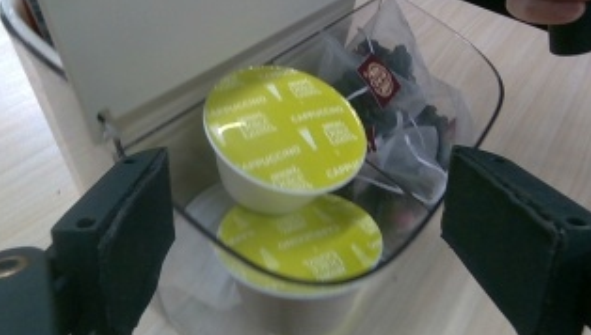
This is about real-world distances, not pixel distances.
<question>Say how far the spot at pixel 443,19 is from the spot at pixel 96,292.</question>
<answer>0.484 meters</answer>
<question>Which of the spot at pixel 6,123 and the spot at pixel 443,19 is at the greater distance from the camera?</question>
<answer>the spot at pixel 443,19</answer>
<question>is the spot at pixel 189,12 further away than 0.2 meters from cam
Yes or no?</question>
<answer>no</answer>
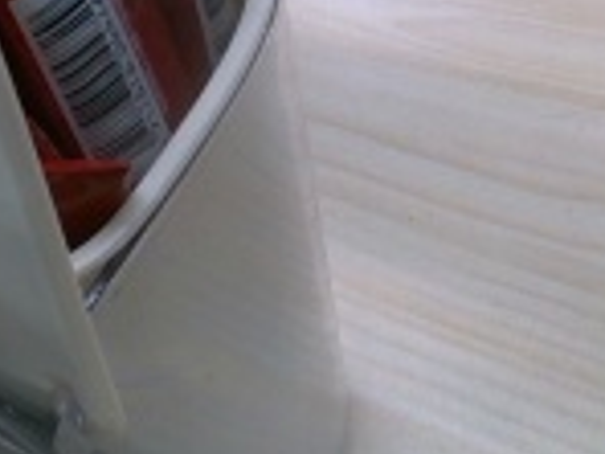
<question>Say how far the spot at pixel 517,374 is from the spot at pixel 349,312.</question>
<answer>0.043 meters</answer>
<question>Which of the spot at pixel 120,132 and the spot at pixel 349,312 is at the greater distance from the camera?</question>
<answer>the spot at pixel 349,312</answer>
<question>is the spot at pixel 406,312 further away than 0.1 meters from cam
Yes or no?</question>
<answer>yes</answer>
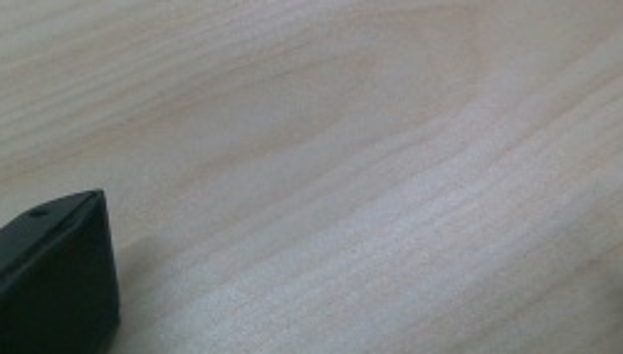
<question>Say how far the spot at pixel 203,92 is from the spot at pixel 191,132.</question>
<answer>0.010 meters</answer>
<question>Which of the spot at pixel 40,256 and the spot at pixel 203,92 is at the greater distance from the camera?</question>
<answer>the spot at pixel 203,92</answer>
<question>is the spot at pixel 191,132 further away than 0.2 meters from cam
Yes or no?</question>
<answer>no</answer>
